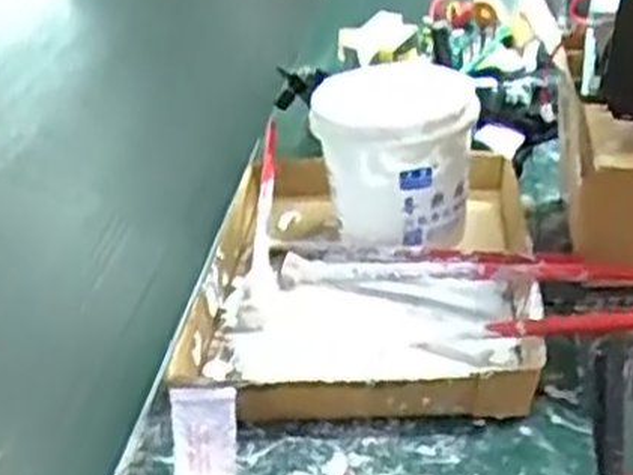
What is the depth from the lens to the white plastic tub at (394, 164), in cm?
74.4
